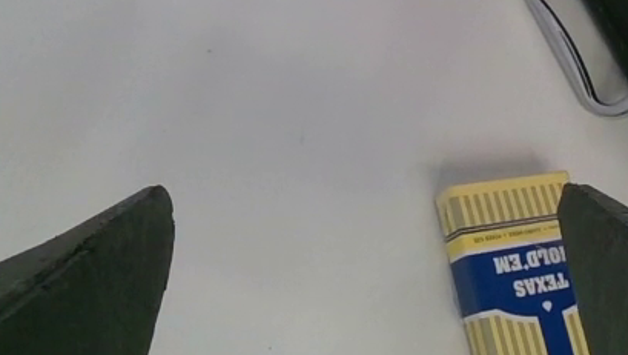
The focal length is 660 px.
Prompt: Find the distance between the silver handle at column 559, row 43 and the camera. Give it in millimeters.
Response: 363 millimetres

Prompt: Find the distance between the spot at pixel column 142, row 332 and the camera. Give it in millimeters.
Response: 134 millimetres

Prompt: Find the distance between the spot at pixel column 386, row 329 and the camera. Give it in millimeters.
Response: 297 millimetres

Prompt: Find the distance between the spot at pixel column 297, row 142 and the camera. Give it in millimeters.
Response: 318 millimetres

